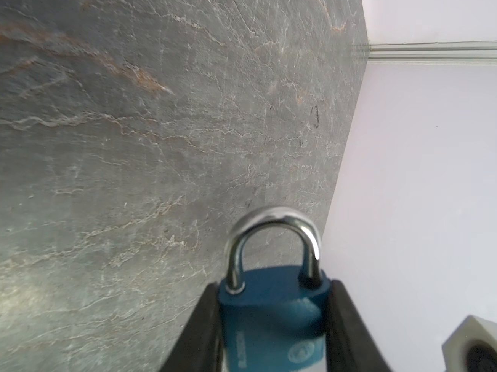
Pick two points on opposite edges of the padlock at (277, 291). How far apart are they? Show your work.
True size ≈ 3.6 cm
Opposite edges: (218, 291), (328, 291)
Size in pixels = 328 − 218 = 110 px
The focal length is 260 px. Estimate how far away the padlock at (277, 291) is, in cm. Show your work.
Distance from the camera = focal length × true size ÷ size in pixels = 260 × 3.6 ÷ 110 = 8.5 cm
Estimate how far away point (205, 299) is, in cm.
8.1
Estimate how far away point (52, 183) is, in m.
0.140
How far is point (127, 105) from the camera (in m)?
0.167
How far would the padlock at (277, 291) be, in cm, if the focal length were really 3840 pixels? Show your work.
Distance from the camera = focal length × true size ÷ size in pixels = 3840 × 3.6 ÷ 110 = 125.7 cm
